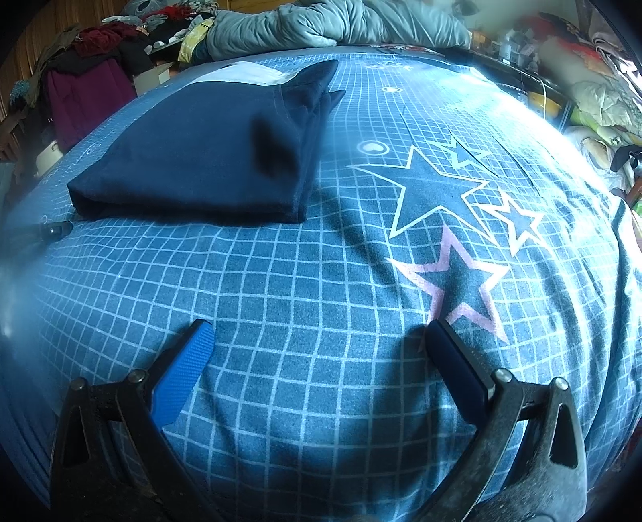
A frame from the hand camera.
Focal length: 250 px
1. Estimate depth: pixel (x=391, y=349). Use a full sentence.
In this image, the depth of pixel (x=391, y=349) is roughly 4.1in.
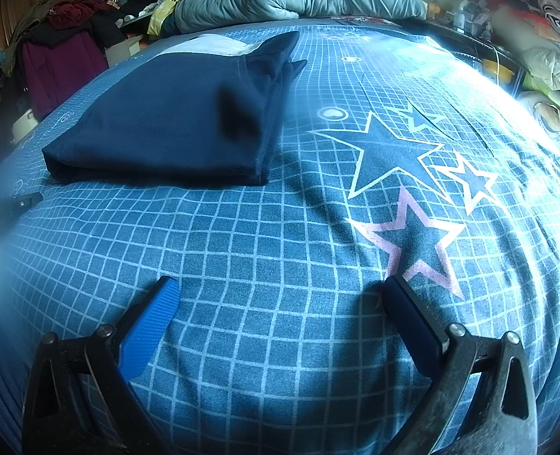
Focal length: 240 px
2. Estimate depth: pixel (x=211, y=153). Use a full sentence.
In this image, the depth of pixel (x=211, y=153) is roughly 6.2in.
